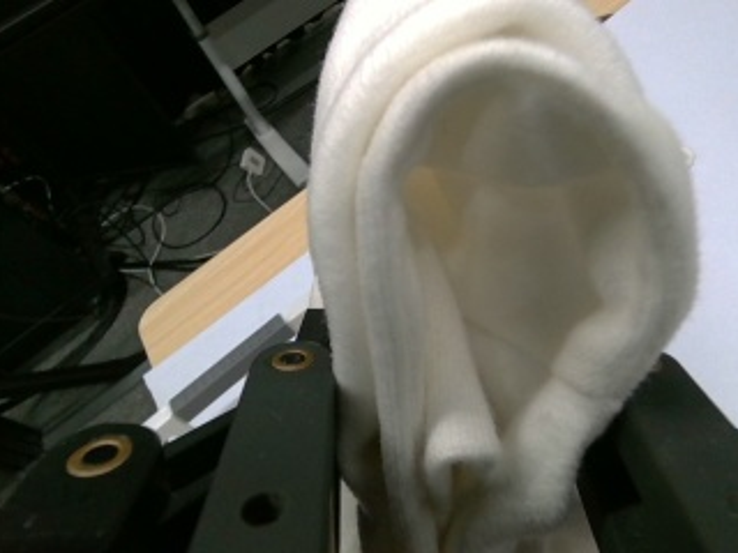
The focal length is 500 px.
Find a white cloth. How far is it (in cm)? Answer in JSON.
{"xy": [494, 351], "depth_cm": 7.9}
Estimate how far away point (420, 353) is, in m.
0.069
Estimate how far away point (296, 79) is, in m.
1.807
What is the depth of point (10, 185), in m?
1.462
